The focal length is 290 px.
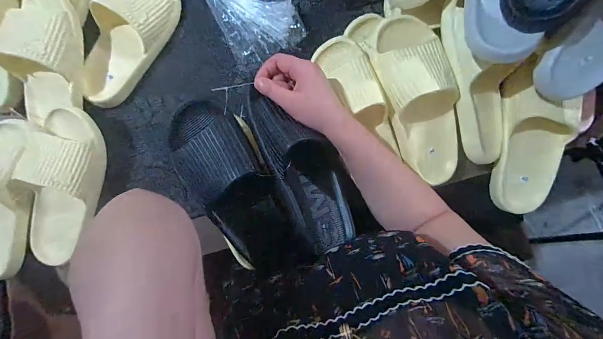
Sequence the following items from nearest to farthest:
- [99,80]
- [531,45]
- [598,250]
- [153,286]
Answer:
[153,286], [531,45], [99,80], [598,250]

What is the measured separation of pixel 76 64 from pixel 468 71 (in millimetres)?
598

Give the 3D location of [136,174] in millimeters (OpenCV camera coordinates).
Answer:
(-275, 9, 482)

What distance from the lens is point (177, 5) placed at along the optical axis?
0.507m

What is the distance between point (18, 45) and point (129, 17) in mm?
197

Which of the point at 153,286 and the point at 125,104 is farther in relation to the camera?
the point at 125,104

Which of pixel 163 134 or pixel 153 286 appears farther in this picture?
pixel 163 134

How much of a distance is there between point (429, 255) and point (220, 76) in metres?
0.428

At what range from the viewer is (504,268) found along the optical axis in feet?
0.880

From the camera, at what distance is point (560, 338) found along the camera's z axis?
7.46 inches

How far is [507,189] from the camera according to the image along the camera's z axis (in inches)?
18.47

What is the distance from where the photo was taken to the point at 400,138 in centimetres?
44.2

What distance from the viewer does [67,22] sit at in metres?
0.442

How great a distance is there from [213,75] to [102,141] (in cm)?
20.6

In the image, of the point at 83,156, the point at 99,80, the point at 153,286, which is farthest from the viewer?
the point at 99,80

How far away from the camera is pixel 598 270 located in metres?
1.087

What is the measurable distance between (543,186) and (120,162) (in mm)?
683

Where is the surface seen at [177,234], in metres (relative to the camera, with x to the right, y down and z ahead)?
(-0.107, 0.056, 0.249)

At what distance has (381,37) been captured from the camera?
0.410 meters

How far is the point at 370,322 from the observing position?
0.245 meters

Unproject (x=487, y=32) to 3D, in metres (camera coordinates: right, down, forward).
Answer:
(0.235, -0.173, 0.366)

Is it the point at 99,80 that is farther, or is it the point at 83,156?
the point at 99,80

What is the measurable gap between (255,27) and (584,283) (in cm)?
147.0
